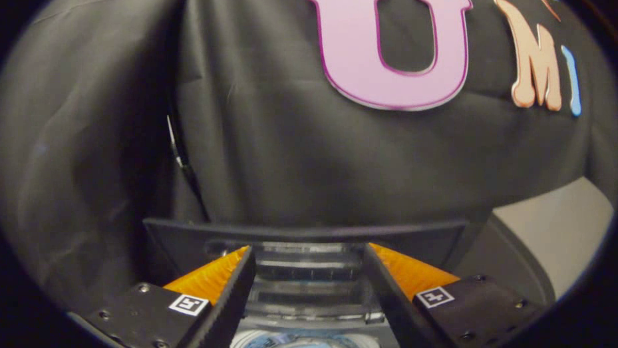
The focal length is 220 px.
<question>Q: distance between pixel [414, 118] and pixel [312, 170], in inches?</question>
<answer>approx 7.3 inches</answer>
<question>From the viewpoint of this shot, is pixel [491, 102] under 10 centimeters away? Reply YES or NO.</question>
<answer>NO.</answer>
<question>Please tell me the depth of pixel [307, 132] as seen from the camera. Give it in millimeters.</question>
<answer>Estimated at 318 millimeters.</answer>
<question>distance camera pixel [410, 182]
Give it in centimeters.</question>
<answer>Estimated at 35.1 centimeters.</answer>
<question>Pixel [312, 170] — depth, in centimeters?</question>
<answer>It's roughly 35.0 centimeters from the lens.</answer>
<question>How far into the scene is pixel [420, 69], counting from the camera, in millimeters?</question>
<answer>Looks like 246 millimeters.</answer>
